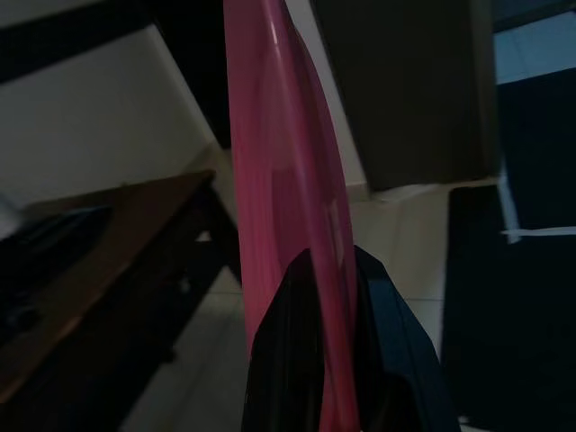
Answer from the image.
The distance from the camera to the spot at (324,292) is 67 millimeters.
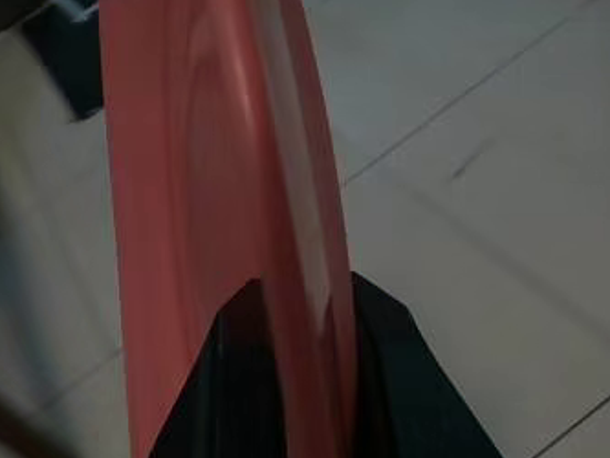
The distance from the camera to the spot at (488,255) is 1055 millimeters.
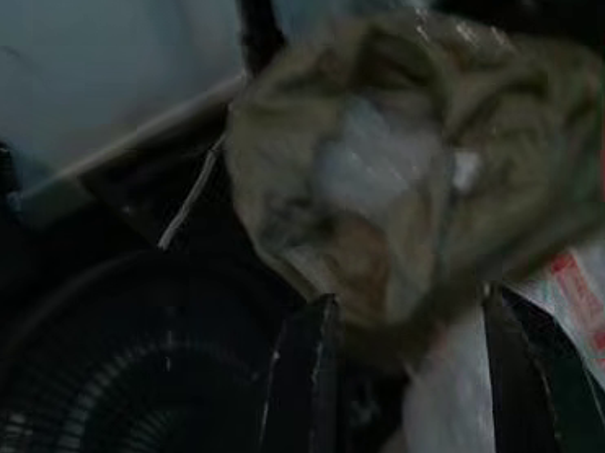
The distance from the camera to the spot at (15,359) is 445 millimeters.
